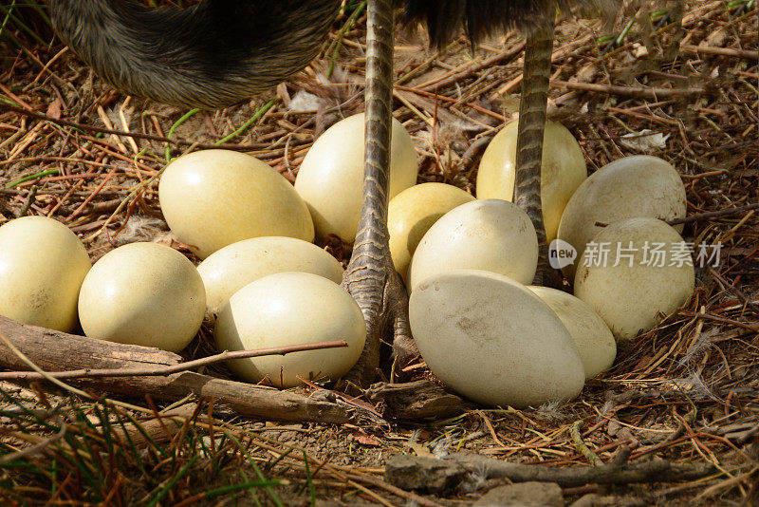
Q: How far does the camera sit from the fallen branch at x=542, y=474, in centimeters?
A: 63.4
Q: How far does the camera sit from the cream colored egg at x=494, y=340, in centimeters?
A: 73.6
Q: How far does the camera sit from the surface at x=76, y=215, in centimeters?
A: 101.1
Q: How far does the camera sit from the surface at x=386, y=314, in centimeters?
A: 85.6
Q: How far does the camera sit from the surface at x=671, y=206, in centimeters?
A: 90.1
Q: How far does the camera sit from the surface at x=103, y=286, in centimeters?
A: 77.8
